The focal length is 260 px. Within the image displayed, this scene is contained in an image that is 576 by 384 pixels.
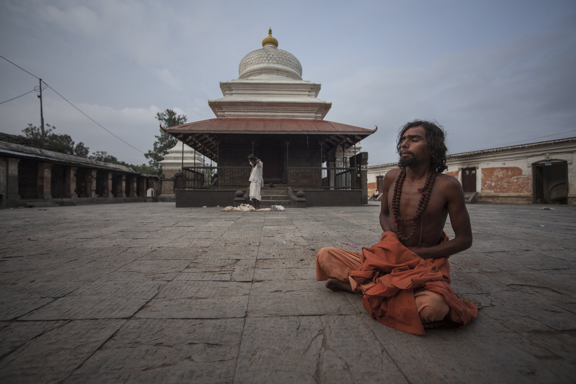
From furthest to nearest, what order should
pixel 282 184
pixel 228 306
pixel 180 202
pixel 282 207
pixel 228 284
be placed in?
pixel 282 184
pixel 180 202
pixel 282 207
pixel 228 284
pixel 228 306

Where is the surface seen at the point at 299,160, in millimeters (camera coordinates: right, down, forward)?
(649, -1739, 14039)

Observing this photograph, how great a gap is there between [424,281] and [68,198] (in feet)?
54.1

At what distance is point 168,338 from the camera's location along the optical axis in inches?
49.2

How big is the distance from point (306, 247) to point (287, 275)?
0.99 m

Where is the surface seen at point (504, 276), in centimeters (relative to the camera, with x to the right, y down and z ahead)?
(177, 69, 210)

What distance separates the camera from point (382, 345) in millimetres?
1213

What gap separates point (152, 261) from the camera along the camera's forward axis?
2533 mm

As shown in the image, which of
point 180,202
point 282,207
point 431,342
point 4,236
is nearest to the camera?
point 431,342

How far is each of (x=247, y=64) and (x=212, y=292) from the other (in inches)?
724

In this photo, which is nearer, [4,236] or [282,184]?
[4,236]

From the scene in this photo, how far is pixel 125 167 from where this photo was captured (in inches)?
754

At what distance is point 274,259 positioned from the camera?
104 inches

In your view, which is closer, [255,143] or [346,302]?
[346,302]

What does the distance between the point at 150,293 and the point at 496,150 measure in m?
21.1

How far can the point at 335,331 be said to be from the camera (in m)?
1.32

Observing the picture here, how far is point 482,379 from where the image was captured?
38.5 inches

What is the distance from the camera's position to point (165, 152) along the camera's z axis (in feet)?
106

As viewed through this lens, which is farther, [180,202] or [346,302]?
[180,202]

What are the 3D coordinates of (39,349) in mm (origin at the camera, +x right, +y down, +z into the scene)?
(-1112, 704, 1148)

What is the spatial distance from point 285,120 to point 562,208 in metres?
13.1

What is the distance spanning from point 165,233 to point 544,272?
14.9 ft

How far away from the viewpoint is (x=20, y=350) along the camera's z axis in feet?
3.74
